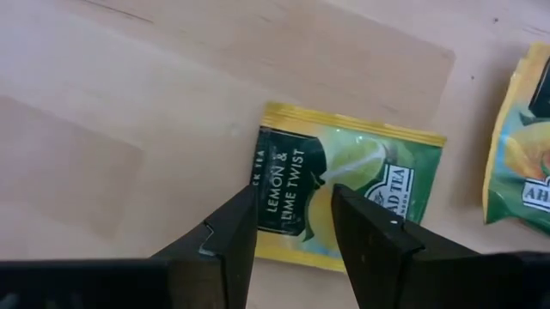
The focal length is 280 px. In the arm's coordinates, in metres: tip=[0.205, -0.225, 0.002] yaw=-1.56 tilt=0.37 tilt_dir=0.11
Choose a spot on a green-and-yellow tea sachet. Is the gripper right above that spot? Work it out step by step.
Green-and-yellow tea sachet: pixel (321, 149)
Going straight down, the gripper lands at: (299, 198)
Error right in the image: about 0.009 m
Error up in the image: about 0.020 m
Image right, in the arm's axes = (cos(yaw), sin(yaw)) = (cos(-1.56), sin(-1.56)) = (0.011, -1.000)
Image up, in the arm's axes = (-sin(yaw), cos(yaw)) = (1.000, 0.011)
Move = error right * image right + error up * image up = 0.009 * (0.011, -1.000) + 0.020 * (1.000, 0.011) = (0.020, -0.009) m
Goal = tip + move = (0.205, -0.225) + (0.020, -0.009) = (0.225, -0.234) m
Length of the move = sqrt(0.020^2 + (-0.009)^2) = 0.022 m
Lined up (within 0.02 m)? 0.022 >= 0.02, so no
